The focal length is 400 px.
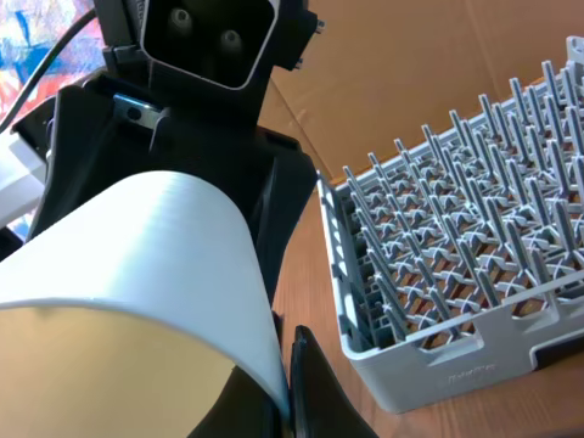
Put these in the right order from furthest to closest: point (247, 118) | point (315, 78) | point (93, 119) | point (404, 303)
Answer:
point (315, 78), point (404, 303), point (247, 118), point (93, 119)

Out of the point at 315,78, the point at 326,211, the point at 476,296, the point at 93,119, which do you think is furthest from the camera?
the point at 315,78

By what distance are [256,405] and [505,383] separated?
0.45 m

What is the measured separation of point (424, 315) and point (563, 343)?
15.9 cm

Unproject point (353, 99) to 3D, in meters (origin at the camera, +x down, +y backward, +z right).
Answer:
(-0.247, -0.816, 0.125)

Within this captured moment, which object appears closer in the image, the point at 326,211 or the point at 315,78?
the point at 326,211

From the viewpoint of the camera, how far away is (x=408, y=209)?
70.0cm

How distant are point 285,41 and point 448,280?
0.46 meters

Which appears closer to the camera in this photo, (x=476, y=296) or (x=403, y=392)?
(x=403, y=392)

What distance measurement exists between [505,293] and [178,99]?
1.491ft

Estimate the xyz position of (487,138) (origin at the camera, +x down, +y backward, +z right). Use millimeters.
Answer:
(-148, -733, 356)

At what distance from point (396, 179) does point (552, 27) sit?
0.40m

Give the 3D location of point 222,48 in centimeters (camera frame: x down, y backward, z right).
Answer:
(-6.7, -15.3, -2.8)

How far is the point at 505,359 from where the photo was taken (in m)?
0.40

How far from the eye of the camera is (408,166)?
0.74 metres

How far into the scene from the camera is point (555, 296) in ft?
1.20

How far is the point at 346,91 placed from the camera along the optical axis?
31.81 inches

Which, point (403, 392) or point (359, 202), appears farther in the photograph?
point (359, 202)

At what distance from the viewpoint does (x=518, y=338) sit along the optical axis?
0.39 meters

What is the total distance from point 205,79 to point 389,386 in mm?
381

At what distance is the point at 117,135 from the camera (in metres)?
0.16

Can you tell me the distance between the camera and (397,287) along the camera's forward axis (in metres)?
0.57

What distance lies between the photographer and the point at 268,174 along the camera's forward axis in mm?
177
